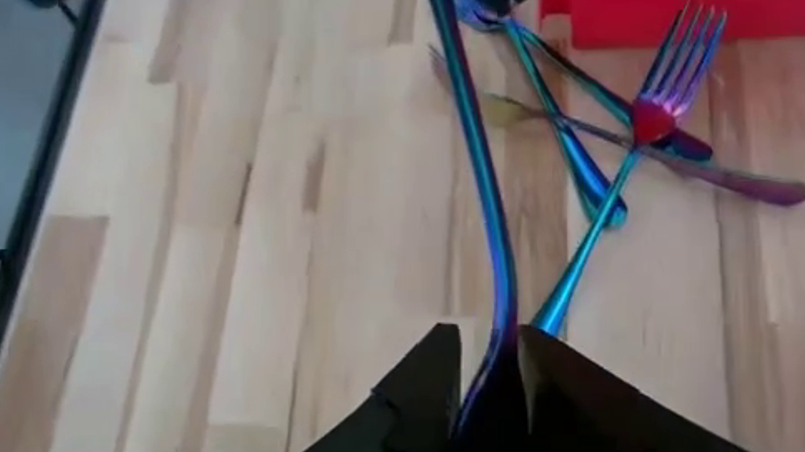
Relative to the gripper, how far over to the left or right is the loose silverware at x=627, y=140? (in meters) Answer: Right by 0.081 m.
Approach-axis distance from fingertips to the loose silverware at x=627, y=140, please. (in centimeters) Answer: About 17.5 cm.
